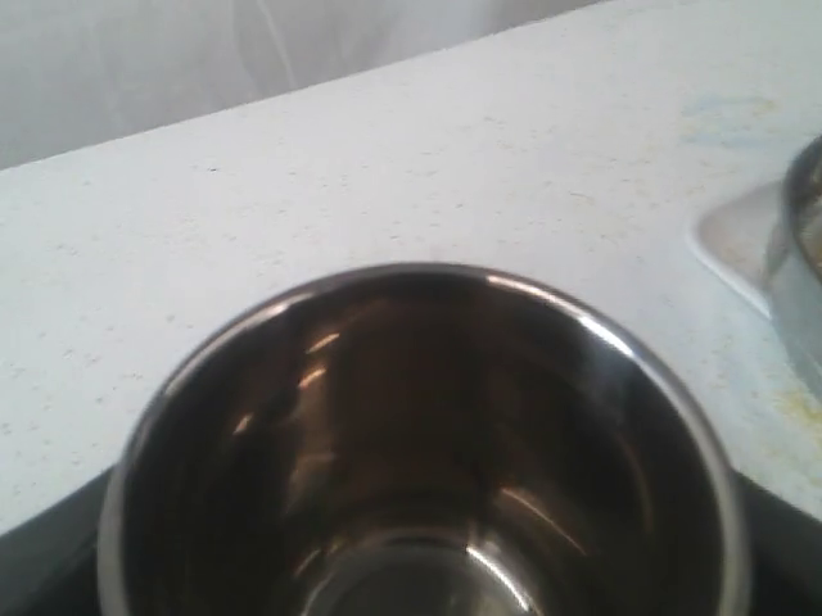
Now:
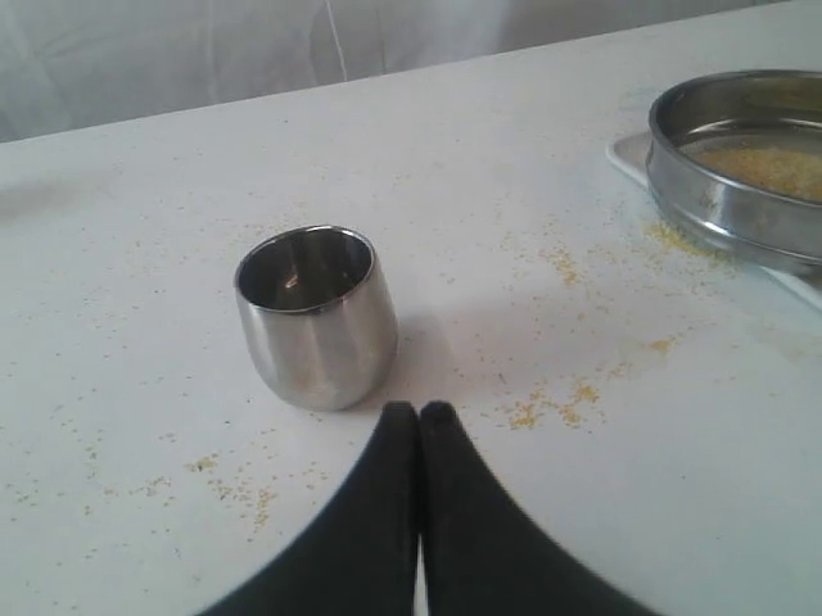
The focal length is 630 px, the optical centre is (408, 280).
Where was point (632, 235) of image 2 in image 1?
[762, 415]
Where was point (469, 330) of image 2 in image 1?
out of view
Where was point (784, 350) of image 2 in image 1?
out of view
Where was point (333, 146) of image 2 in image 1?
[283, 223]
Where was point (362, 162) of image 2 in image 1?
[328, 255]
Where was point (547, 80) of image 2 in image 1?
[568, 86]
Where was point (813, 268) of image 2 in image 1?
out of view
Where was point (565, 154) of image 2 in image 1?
[621, 234]
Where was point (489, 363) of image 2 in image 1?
out of view
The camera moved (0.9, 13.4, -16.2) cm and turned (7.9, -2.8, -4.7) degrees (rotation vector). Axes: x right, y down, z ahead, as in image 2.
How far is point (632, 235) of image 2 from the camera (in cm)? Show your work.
Same point in image 1: (762, 415)
Lens distortion: small
Without the rotation = (762, 415) rotated by (-7.9, 2.8, 4.7) degrees = (804, 547)
Parallax in y = 547 - 235 = 312 px
Pixels from centre = 547 - 280 = 267 px
Depth = (focal length · move down - pixels from centre · move ahead) / parallax = (630 · 13.4 - 267 · (-16.2)) / 312 = (8442 - (-4325.4)) / 312 = 12767.4 / 312 = 40.9 cm
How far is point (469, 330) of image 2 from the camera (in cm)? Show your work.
Same point in image 1: out of view, so can't triangulate
Depth by eye ≈ 35.6 cm
